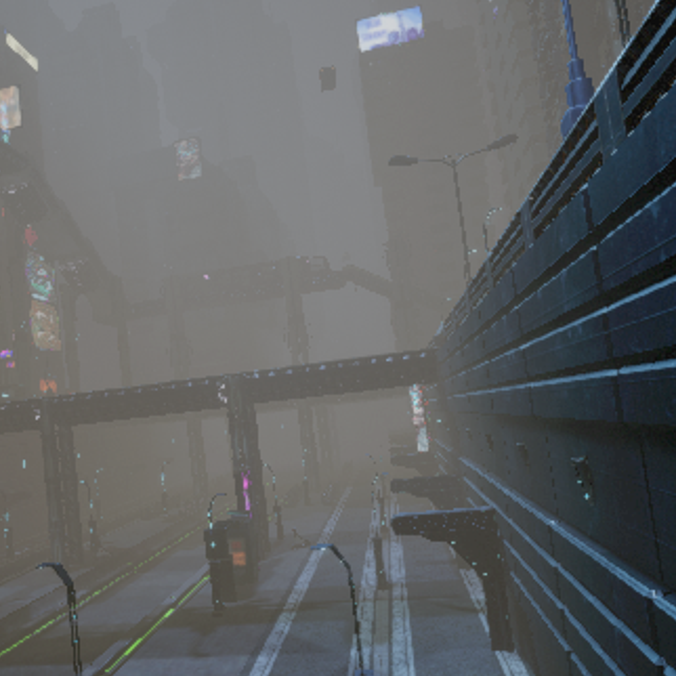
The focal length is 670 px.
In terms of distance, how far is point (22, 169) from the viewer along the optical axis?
68.0 metres

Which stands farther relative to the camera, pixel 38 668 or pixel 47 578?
pixel 47 578

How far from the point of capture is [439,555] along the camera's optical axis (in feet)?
132

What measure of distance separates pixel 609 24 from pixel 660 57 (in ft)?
152

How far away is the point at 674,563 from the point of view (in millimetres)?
9618

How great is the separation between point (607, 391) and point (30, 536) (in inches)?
2551

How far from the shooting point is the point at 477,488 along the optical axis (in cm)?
3037

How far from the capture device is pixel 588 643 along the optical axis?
1378 centimetres

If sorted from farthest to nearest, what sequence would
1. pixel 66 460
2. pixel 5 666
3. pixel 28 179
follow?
pixel 28 179
pixel 66 460
pixel 5 666

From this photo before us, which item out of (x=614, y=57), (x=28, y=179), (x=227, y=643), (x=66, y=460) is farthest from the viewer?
(x=28, y=179)

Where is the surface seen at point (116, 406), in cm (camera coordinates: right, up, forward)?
(-1517, -469, 4347)

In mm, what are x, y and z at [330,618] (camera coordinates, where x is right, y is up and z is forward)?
(-512, -12397, 29278)

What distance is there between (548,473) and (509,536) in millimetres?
6612

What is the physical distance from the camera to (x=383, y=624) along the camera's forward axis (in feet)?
91.6

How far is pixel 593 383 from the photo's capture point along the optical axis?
37.7ft

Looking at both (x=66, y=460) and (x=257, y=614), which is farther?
(x=66, y=460)

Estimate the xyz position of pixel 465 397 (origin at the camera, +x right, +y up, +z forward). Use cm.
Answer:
(512, -265, 2975)

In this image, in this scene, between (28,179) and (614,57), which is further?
(28,179)

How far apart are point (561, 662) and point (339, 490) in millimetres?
58996

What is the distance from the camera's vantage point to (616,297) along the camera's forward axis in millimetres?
10647

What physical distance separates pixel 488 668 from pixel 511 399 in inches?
396

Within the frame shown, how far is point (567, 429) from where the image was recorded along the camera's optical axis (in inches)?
562

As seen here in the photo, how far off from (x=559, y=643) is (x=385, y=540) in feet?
98.4
